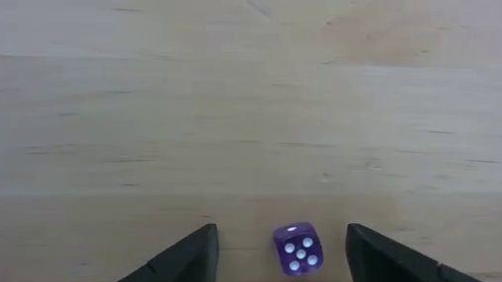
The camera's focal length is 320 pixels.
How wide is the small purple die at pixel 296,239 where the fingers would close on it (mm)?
14 millimeters

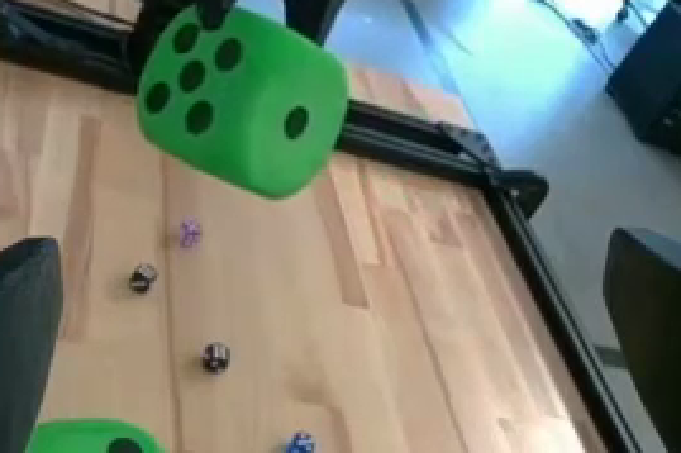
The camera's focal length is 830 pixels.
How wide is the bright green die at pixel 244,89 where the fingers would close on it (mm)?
101 millimeters

